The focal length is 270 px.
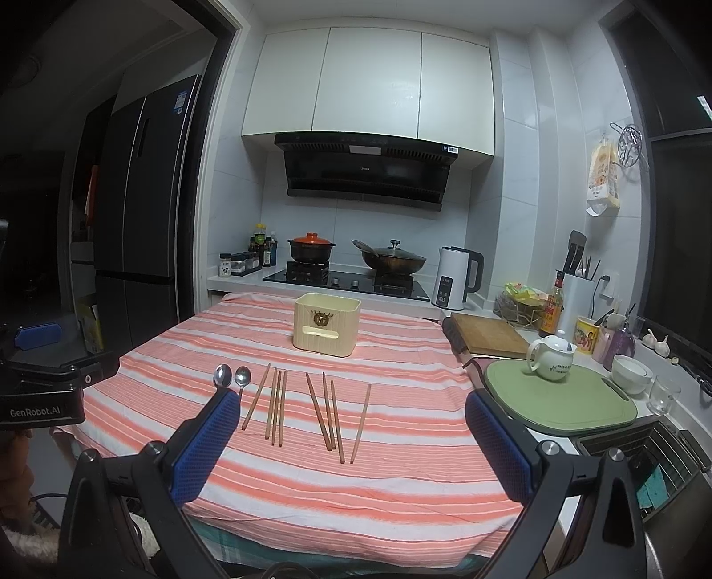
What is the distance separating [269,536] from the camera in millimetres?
223

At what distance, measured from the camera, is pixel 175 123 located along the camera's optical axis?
883mm

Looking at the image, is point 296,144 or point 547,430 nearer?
point 547,430

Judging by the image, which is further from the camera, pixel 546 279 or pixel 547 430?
pixel 546 279

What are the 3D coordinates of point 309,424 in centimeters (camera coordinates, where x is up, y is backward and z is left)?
(-20.0, -43.5, 7.2)

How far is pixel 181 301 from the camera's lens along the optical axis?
3.603ft

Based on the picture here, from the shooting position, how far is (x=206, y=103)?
83.3cm

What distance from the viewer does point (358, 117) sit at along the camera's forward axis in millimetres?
1054

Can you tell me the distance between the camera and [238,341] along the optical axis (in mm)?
706

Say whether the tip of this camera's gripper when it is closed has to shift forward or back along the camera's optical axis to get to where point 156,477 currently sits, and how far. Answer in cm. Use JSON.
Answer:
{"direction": "back", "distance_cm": 7.6}

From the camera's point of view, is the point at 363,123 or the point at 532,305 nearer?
the point at 532,305

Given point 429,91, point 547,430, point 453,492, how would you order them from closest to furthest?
point 453,492 < point 547,430 < point 429,91

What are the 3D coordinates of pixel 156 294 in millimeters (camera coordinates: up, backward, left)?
(67, -1110, 967)

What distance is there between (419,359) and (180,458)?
2.294 feet

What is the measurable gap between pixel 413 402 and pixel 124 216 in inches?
63.52

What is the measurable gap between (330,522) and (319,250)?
3.920 feet

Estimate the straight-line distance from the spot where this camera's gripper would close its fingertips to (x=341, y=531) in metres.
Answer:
0.247

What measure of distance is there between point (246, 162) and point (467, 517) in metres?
1.627

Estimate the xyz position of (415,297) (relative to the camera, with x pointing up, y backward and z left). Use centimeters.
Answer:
(4.3, -115.3, -27.6)

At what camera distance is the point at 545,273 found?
2.991ft

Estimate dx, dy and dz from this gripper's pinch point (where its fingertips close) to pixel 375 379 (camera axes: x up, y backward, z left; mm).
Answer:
(-126, -474, -54)

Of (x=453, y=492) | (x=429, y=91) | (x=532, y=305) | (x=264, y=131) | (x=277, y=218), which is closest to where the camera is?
(x=453, y=492)

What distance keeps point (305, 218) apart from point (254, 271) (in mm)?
469

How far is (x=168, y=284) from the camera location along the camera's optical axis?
1091 millimetres

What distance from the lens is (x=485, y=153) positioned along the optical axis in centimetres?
103.8

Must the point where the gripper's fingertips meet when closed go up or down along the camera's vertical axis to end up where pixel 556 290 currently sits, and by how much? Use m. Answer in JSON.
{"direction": "up", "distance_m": 0.099}

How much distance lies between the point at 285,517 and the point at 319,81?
5.167 feet
